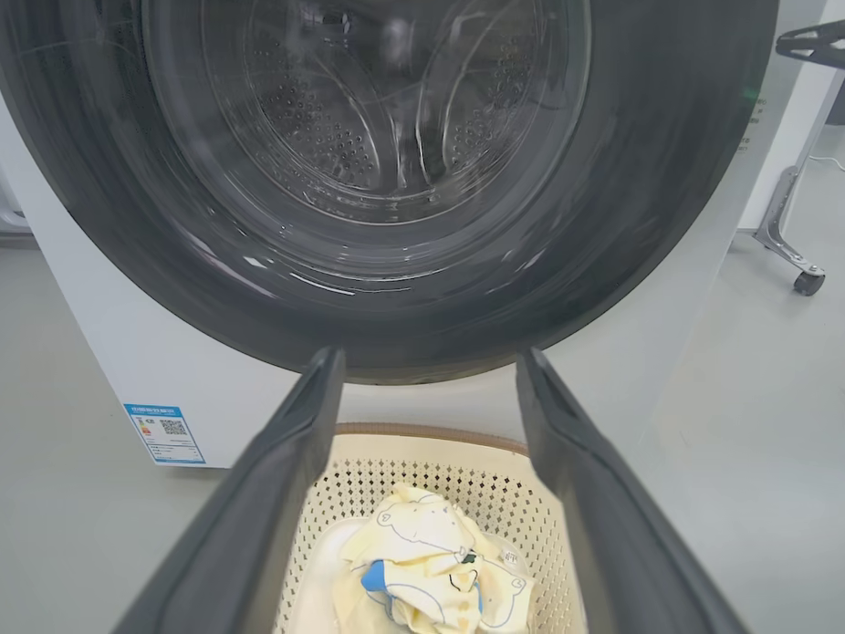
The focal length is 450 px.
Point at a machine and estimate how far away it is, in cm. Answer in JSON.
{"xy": [99, 341], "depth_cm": 43.2}
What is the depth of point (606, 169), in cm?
30.1
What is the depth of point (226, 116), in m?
0.341
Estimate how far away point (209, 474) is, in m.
0.567
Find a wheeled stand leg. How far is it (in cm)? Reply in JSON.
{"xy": [788, 252], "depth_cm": 98.7}
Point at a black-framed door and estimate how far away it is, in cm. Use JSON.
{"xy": [648, 204], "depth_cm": 29.9}
